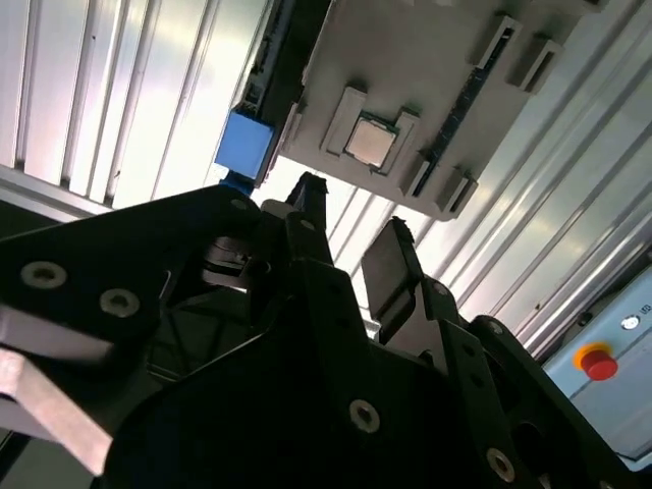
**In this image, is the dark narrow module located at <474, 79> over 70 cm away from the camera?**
nope

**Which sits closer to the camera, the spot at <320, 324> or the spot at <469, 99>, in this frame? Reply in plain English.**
Between the spot at <320, 324> and the spot at <469, 99>, the lens is nearest to the spot at <320, 324>.

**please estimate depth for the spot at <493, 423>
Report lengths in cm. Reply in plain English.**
Measured from the camera, the spot at <493, 423> is 7.5 cm away.

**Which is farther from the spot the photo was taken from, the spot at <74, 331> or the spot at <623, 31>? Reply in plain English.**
Looking at the spot at <74, 331> and the spot at <623, 31>, the one further back is the spot at <623, 31>.

